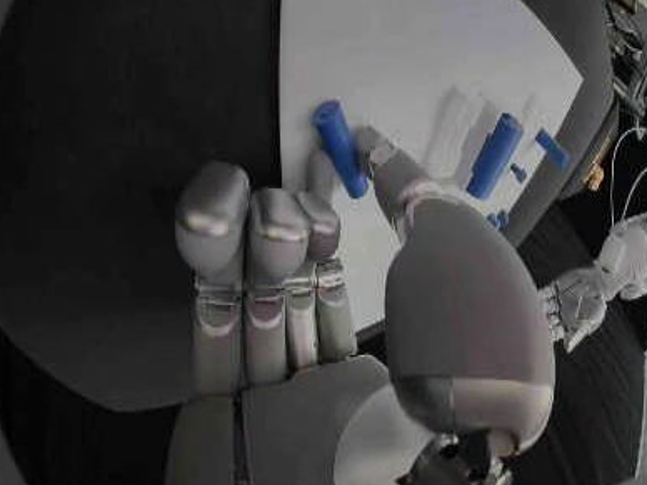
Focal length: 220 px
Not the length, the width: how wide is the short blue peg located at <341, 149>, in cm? Just about 1.8 cm.
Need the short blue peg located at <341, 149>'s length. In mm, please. 52 mm, roughly.
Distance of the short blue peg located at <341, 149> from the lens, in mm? It's roughly 117 mm from the lens.
